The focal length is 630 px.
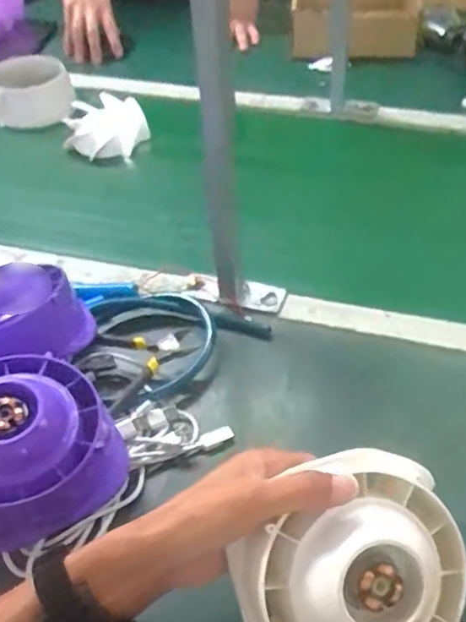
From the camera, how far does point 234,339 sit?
2.049 feet

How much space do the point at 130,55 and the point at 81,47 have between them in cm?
8.6

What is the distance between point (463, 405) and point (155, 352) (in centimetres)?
28.0

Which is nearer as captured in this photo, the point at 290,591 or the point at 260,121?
the point at 290,591

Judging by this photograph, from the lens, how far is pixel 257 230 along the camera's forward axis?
767mm

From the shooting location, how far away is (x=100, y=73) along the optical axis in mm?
1201

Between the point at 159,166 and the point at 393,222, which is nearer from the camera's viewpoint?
the point at 393,222

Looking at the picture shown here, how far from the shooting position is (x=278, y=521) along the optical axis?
338 millimetres

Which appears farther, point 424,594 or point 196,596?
point 196,596

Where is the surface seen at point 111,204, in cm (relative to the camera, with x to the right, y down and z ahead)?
(-15.5, -12.8, 86.0)

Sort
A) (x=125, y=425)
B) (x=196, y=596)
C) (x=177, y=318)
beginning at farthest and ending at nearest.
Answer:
(x=177, y=318) → (x=125, y=425) → (x=196, y=596)

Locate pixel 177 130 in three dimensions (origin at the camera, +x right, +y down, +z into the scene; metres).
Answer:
(-0.079, -0.255, 1.004)

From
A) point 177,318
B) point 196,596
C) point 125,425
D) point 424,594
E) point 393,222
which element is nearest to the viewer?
point 424,594

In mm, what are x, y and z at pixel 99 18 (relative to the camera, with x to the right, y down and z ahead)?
(-231, -498, 1238)

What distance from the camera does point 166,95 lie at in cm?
108.6

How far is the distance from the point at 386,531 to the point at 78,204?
65.4 cm

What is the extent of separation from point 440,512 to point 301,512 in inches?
3.58

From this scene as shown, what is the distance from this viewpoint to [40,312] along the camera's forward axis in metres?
0.555

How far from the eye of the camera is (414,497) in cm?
35.9

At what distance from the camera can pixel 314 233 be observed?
796 millimetres

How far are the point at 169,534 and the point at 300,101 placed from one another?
81.6 centimetres

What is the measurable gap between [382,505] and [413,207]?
0.558 meters

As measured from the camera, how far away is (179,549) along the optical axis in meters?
0.341
